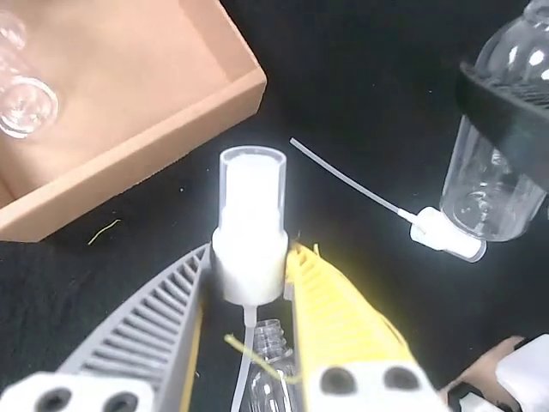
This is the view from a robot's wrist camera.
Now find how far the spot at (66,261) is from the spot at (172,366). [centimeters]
18 centimeters
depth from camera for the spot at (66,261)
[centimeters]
23 centimeters
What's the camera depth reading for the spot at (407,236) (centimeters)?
26 centimeters
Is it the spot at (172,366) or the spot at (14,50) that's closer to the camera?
the spot at (172,366)
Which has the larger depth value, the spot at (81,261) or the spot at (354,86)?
the spot at (354,86)
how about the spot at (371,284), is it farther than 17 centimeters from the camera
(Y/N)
Y
